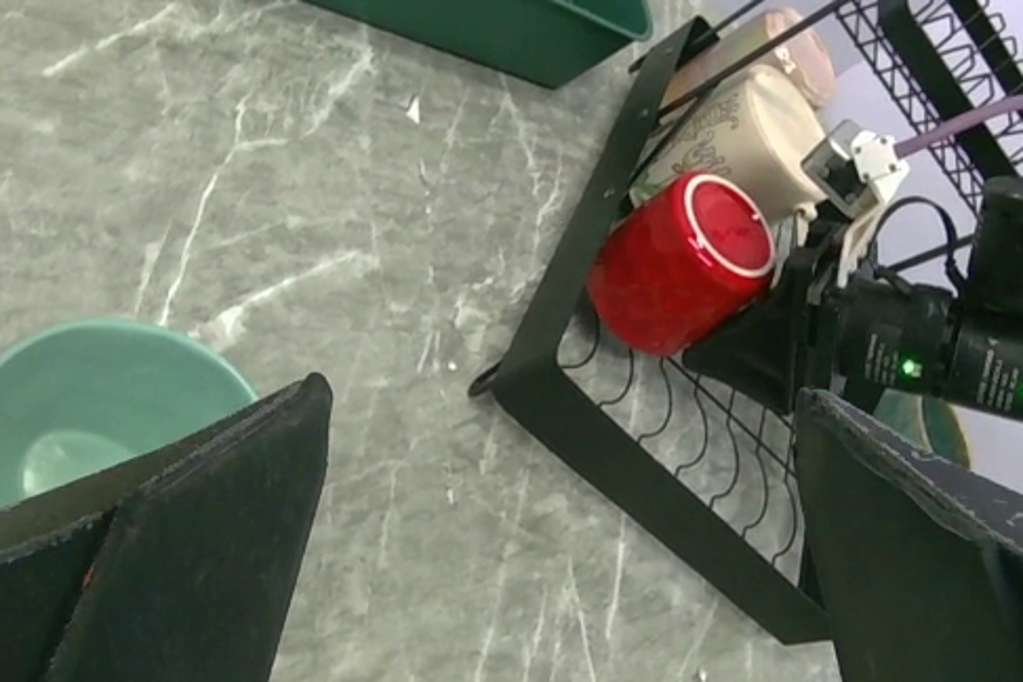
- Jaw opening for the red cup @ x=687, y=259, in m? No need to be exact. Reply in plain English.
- Width-wise, the red cup @ x=687, y=259 comes in at 0.08 metres.
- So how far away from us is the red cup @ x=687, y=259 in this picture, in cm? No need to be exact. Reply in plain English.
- The red cup @ x=687, y=259 lies at roughly 46 centimetres from the camera.
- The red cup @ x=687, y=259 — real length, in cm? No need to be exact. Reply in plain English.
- At full length, the red cup @ x=687, y=259 measures close to 11 centimetres.
